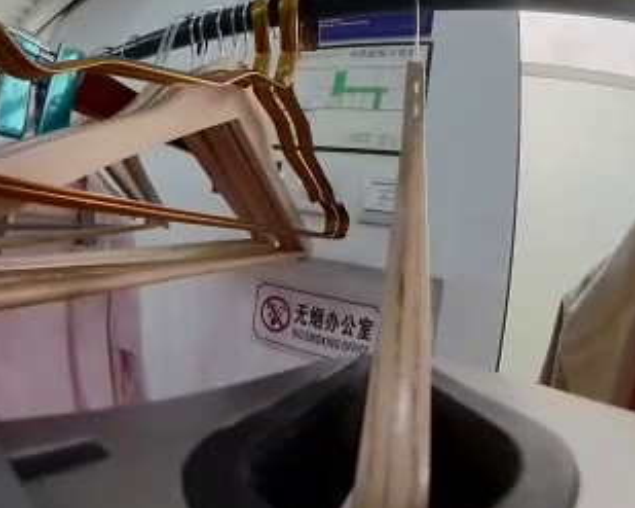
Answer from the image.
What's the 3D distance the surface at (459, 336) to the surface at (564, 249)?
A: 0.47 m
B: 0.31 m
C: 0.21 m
A
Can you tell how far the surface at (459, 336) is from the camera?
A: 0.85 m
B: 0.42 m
B
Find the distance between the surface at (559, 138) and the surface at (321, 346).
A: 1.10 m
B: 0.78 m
B
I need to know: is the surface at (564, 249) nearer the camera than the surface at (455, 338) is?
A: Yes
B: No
B
